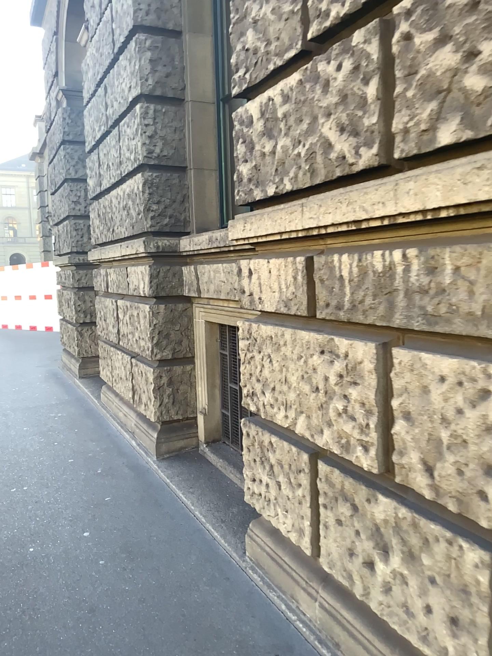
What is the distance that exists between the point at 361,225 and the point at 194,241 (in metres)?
2.36

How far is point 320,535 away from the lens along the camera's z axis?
221cm

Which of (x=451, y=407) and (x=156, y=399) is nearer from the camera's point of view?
(x=451, y=407)

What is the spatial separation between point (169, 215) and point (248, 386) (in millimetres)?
2086

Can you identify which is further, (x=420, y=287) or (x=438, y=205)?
(x=420, y=287)

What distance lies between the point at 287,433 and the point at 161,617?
101 cm

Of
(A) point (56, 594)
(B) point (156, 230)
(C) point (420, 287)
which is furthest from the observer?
(B) point (156, 230)

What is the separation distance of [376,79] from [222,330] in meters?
2.70

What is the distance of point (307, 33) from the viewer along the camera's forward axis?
81.2 inches

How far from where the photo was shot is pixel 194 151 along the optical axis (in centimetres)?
432

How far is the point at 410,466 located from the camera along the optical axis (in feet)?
5.54

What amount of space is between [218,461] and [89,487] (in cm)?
94

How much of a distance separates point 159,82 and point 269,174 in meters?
2.36

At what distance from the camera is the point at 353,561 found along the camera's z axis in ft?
6.63

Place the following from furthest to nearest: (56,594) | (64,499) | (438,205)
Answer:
(64,499), (56,594), (438,205)

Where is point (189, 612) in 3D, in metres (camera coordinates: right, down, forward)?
(-0.25, 1.32, 2.47)

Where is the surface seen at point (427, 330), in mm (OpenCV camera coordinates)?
(542, 29, 1610)

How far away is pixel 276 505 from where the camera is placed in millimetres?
2523

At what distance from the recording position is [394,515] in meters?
1.76

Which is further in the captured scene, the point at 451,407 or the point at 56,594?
the point at 56,594

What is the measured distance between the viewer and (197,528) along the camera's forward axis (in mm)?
3217

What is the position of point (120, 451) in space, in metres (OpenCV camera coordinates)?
(-1.07, 1.12, 4.67)

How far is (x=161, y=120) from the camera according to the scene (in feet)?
14.0
